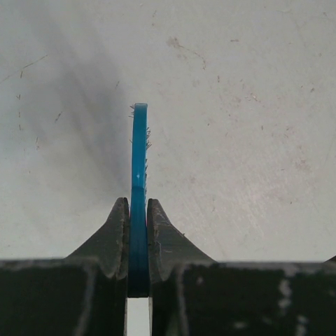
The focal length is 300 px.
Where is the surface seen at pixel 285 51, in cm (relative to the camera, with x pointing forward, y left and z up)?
(28.9, -10.9, 10.9)

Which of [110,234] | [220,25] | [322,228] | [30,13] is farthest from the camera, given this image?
[322,228]

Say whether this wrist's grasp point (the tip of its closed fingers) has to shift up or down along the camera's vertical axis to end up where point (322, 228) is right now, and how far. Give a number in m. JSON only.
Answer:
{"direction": "down", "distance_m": 0.044}

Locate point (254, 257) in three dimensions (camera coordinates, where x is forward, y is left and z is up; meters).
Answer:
(0.314, -0.088, -0.092)

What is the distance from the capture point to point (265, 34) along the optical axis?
284 millimetres

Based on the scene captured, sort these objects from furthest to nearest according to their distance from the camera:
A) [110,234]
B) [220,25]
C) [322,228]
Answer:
1. [322,228]
2. [220,25]
3. [110,234]

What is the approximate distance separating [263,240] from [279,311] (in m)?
0.298

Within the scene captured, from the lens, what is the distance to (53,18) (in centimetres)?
25.1

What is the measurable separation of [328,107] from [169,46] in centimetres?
16.6

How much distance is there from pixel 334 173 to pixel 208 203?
0.132m

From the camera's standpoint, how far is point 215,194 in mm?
297

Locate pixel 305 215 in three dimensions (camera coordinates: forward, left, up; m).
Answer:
(0.316, -0.140, -0.049)

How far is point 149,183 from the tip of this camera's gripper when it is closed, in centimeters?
13.6

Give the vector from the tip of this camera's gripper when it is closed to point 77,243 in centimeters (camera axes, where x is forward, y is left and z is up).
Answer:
(13.2, 7.4, -5.4)

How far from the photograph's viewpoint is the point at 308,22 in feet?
0.949

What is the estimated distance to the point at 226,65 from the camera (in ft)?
0.925

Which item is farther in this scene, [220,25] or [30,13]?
[220,25]

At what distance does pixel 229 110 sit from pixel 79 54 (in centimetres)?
14.5

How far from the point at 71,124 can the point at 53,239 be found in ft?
0.358

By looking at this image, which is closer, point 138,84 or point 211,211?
point 138,84

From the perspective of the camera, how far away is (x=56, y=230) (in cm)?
27.6

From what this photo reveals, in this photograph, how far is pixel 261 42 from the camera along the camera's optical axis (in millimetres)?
284

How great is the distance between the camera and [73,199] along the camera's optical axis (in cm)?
27.5

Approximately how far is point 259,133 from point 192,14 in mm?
126

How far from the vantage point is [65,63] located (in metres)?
0.258

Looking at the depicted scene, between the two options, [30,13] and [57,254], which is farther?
[57,254]

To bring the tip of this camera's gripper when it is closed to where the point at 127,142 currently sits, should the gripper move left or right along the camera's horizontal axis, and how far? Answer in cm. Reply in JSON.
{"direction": "left", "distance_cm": 2.5}
